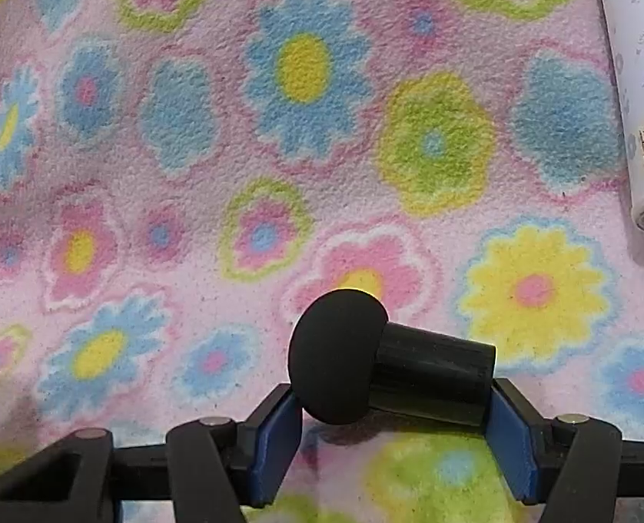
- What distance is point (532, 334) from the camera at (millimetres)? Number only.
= 172
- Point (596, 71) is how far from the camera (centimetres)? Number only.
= 20.0
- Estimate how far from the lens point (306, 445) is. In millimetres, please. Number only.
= 163
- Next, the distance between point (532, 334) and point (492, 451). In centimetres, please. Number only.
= 5.8
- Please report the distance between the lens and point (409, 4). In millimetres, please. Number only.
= 220
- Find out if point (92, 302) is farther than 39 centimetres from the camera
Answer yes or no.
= no
